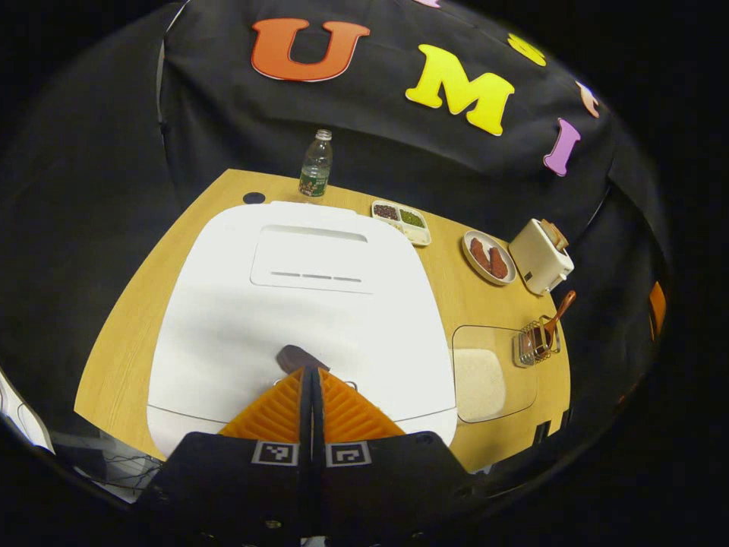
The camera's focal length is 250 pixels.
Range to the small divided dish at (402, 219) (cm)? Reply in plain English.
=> In camera coordinates, the small divided dish at (402, 219) has a depth of 59cm.
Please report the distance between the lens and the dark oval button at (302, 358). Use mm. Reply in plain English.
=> The dark oval button at (302, 358) is at a depth of 141mm.
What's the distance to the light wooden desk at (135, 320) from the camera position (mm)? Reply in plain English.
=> The z-distance from the camera to the light wooden desk at (135, 320) is 235mm.
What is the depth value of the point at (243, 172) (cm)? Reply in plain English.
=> The point at (243, 172) lies at roughly 55cm from the camera.
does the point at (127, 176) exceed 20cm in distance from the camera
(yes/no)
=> Yes
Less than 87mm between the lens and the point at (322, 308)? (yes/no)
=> No
